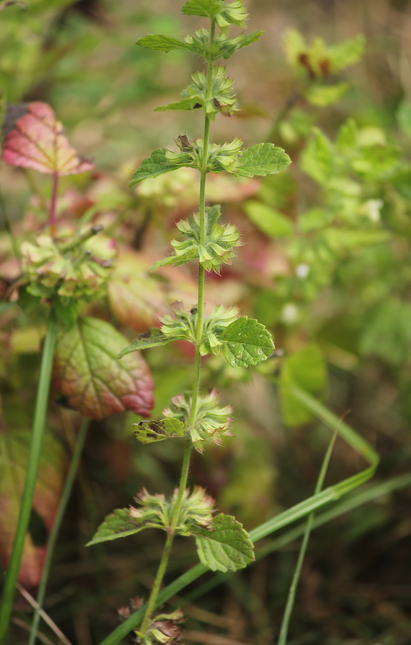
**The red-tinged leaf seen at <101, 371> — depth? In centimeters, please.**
Looks like 25.4 centimeters.

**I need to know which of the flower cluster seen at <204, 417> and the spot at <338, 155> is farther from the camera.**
I'd go with the spot at <338, 155>.

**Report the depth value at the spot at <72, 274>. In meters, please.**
It's 0.251 meters away.

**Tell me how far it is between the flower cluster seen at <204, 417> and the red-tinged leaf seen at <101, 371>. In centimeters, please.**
They're about 5.1 centimeters apart.

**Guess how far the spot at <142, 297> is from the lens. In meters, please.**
It's 0.279 meters away.

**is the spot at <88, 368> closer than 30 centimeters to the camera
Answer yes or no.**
Yes

